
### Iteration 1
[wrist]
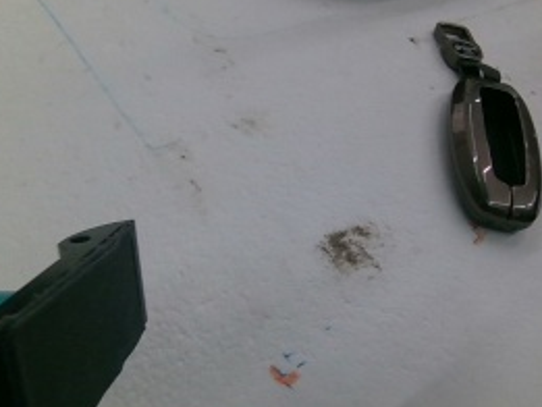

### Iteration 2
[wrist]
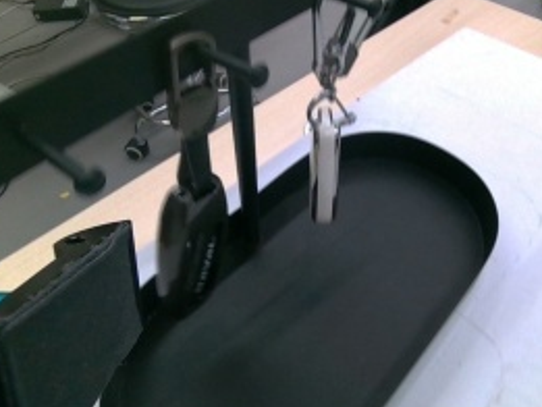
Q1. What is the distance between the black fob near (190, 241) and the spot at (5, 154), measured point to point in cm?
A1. 9.7 centimetres

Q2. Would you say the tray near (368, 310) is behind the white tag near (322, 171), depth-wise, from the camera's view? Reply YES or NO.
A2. YES

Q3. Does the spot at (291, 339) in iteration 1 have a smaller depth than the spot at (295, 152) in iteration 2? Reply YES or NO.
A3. YES

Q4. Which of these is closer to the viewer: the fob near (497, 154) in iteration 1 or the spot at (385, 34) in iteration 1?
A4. The fob near (497, 154) in iteration 1

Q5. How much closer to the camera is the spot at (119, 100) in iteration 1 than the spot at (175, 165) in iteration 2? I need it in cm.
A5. 21.7 centimetres

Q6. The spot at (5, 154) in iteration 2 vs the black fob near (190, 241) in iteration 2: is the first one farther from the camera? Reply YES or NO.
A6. NO

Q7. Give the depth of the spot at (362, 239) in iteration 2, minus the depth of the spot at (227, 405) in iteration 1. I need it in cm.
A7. 20.0 centimetres

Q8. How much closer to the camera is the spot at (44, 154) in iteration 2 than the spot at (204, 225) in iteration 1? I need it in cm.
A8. 3.3 centimetres

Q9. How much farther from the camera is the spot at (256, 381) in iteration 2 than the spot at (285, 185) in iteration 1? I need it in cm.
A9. 8.5 centimetres

